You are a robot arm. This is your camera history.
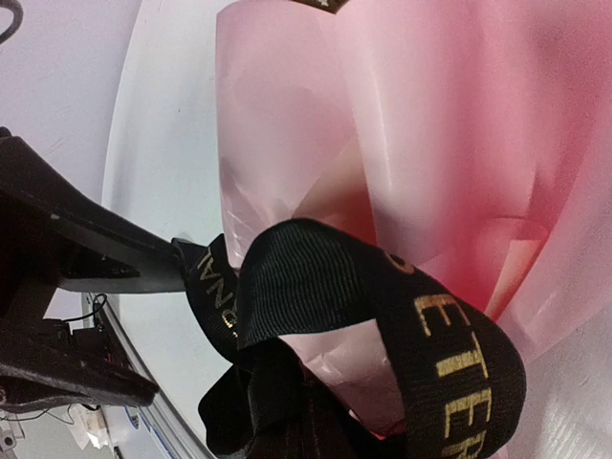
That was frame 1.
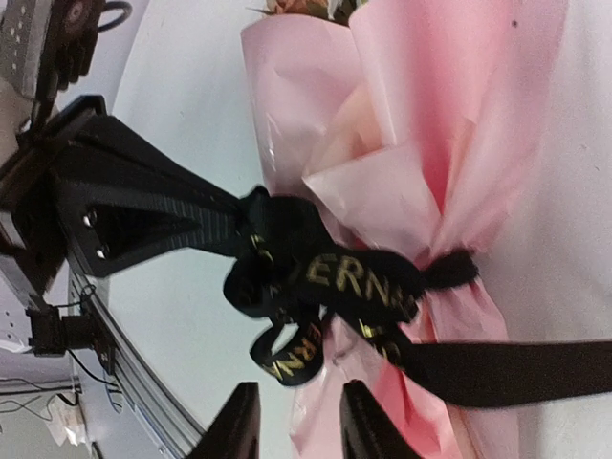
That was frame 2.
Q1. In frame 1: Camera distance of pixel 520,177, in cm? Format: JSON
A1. {"result_cm": 10.6}

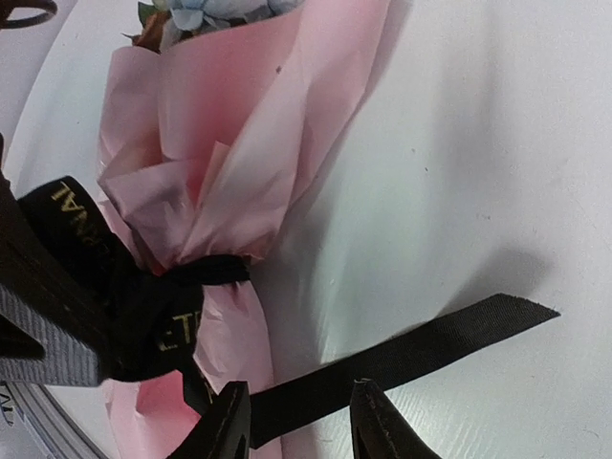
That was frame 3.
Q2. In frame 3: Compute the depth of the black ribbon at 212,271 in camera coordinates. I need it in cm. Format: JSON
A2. {"result_cm": 15.1}

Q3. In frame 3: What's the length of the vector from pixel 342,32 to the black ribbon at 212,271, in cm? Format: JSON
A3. {"result_cm": 12.4}

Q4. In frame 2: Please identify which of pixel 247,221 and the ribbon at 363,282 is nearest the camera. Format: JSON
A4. {"result": "ribbon at 363,282"}

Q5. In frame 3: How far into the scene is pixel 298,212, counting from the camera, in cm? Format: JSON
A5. {"result_cm": 19.4}

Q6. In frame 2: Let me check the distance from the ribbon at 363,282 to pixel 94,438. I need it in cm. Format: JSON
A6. {"result_cm": 89.2}

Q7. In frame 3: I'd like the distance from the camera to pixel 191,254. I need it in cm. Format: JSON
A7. {"result_cm": 14.4}

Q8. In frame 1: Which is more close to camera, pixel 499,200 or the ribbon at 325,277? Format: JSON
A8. {"result": "ribbon at 325,277"}

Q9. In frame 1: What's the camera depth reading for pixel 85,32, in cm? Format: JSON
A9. {"result_cm": 45.9}

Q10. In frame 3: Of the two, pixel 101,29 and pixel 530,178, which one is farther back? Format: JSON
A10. {"result": "pixel 101,29"}

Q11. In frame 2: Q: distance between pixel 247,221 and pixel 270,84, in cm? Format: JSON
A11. {"result_cm": 6.8}

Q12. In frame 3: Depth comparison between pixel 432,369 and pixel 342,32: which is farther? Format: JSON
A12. {"result": "pixel 432,369"}

